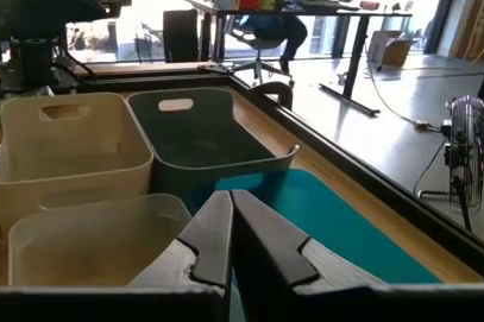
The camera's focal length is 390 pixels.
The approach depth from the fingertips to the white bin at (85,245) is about 154 millimetres.
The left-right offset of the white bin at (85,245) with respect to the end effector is 99 millimetres to the left.
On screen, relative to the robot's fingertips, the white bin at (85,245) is lower.
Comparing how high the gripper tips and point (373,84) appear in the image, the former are lower.
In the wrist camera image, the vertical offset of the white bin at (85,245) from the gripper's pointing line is 128 millimetres down.
